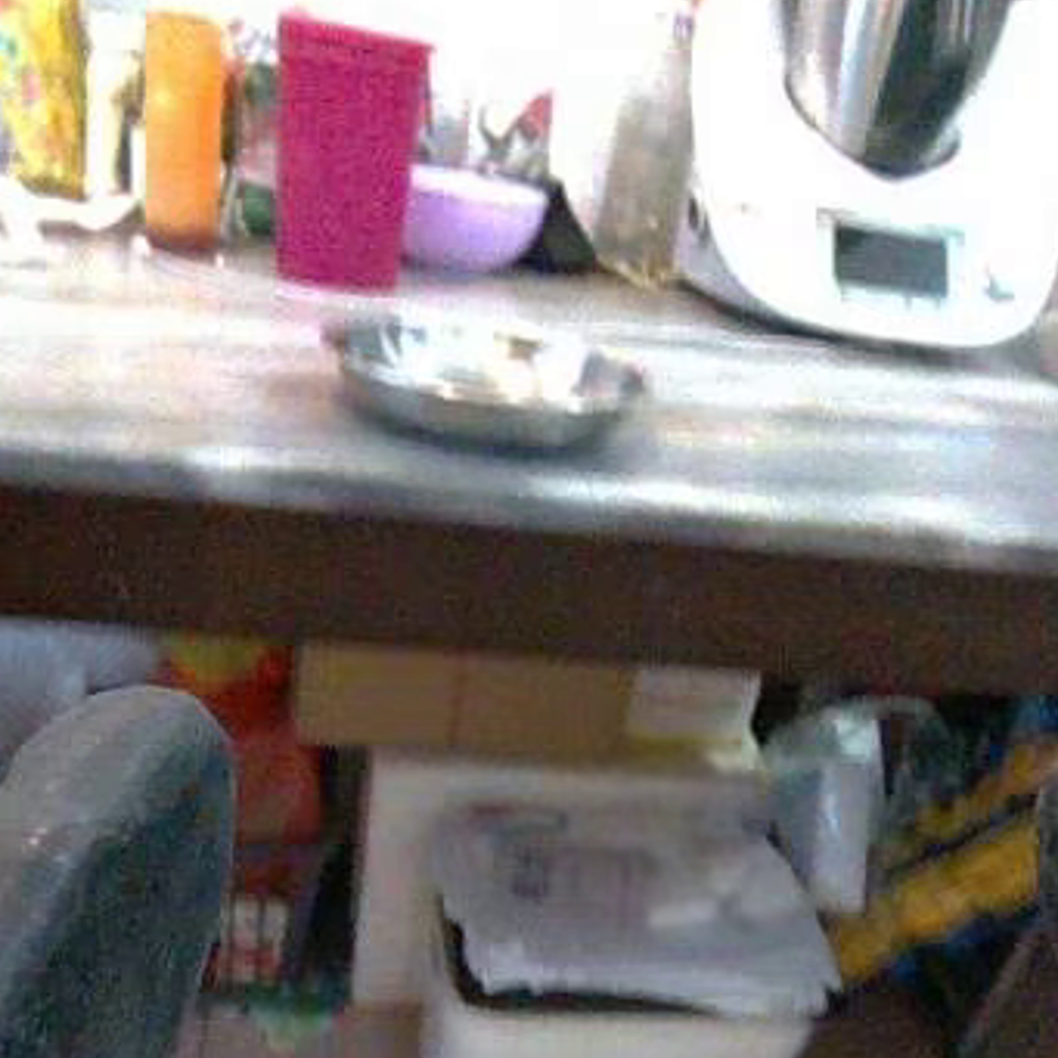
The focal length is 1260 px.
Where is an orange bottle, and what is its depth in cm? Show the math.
Pixel: (187, 128)
Endpoints: (144, 131), (221, 131)
Size in the image = 221 - 144 = 77 px
Real size ≈ 4.9 cm
Depth = focal length * real size / size in the image = 1260 * 4.9 / 77 = 80.2 cm
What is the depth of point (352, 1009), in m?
1.216
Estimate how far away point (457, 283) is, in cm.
87.7
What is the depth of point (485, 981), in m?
0.929
